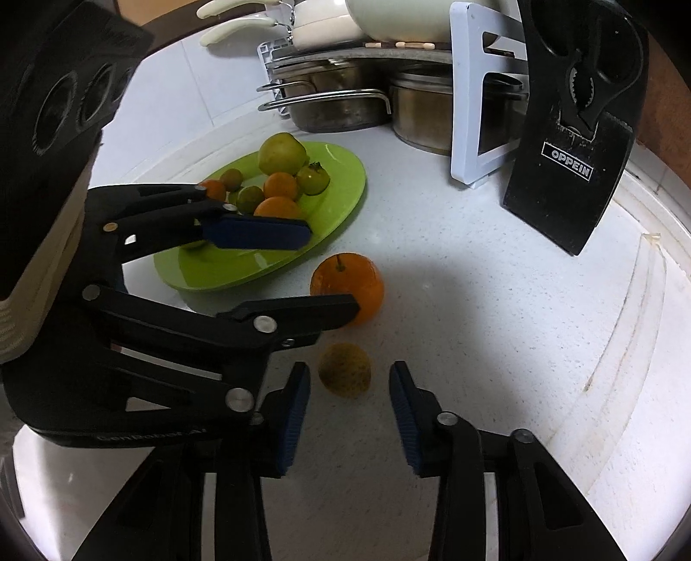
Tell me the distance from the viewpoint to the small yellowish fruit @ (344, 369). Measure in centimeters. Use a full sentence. The distance between the lens and the small yellowish fruit @ (344, 369) is 11.8 centimeters.
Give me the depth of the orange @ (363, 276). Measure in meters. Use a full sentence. From the viewpoint of this photo, the orange @ (363, 276) is 0.135 meters away.
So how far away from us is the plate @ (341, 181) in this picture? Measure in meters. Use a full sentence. Seen from the camera, the plate @ (341, 181) lies at a depth of 0.217 meters.
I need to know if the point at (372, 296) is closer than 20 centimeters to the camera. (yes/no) Yes
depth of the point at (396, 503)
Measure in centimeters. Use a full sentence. The distance between the lens and the point at (396, 503) is 9.7 centimeters.
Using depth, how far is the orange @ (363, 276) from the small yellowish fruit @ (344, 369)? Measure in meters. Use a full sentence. The actual distance between the orange @ (363, 276) and the small yellowish fruit @ (344, 369) is close to 0.047 meters.
